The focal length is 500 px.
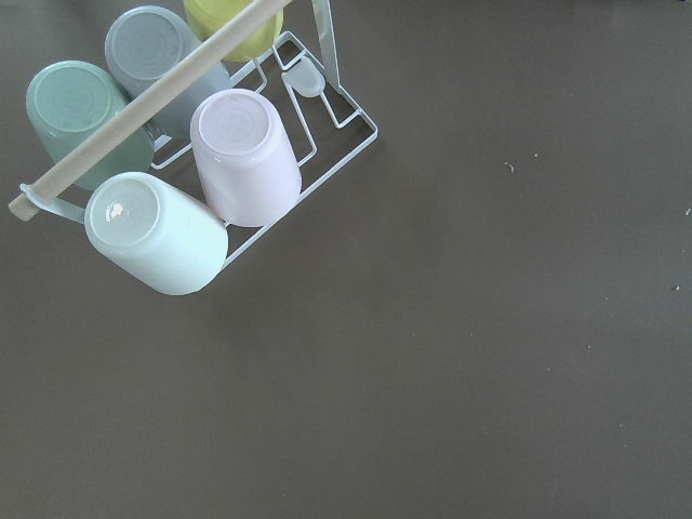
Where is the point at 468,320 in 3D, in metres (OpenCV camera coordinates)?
(0.110, 0.052, 0.452)

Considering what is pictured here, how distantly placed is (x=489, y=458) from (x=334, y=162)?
299 millimetres

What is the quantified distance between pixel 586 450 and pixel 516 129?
11.60 inches

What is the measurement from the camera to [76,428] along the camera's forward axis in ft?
1.48

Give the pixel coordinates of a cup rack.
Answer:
(307, 194)

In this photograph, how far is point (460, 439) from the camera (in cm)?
44.2

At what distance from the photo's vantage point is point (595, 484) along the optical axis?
0.44 m

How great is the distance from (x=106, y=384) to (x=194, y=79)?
294mm

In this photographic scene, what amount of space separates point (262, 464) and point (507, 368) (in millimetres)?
233

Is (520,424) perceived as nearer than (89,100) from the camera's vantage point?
No

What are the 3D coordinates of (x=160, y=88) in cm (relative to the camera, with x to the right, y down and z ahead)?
(-11.1, -10.4, 29.9)

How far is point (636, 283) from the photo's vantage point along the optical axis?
0.45m

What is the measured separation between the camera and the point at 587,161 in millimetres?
464

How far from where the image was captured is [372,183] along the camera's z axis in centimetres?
46.6

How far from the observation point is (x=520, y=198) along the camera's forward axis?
46.2 centimetres

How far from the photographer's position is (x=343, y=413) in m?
0.45
